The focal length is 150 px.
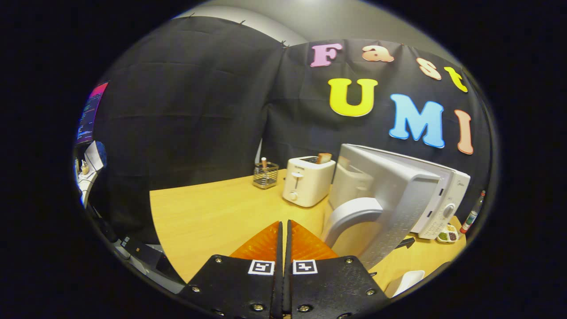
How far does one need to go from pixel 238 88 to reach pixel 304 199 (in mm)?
845

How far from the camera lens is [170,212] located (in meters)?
0.297

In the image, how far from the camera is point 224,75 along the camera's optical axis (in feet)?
2.209

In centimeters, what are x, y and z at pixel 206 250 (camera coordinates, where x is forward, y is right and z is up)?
(20.6, -16.1, -19.2)

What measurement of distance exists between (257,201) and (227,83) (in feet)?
2.652

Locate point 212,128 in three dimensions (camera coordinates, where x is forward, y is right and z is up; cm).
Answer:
(74.6, -44.1, 24.5)

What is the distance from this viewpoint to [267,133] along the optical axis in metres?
0.979

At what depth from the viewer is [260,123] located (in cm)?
94.9

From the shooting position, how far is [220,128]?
0.780 m

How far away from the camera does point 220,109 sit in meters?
0.741

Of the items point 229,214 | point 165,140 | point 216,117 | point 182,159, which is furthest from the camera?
point 216,117

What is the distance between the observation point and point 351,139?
0.698 m

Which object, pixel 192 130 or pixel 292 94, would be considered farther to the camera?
pixel 292 94

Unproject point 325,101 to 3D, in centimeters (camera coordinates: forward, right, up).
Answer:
(76.4, 22.5, 43.5)

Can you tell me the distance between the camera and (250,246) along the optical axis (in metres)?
0.089

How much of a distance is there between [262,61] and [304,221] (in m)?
1.157

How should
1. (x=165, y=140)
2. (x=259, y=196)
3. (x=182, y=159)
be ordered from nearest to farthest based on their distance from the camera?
1. (x=259, y=196)
2. (x=165, y=140)
3. (x=182, y=159)

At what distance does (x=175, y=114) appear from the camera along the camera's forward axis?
0.567 meters

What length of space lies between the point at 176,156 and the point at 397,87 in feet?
4.278

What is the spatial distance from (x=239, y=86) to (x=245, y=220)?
87.7 centimetres

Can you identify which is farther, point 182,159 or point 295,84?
point 295,84

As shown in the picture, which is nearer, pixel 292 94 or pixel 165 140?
pixel 165 140

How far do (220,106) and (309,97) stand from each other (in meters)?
0.552
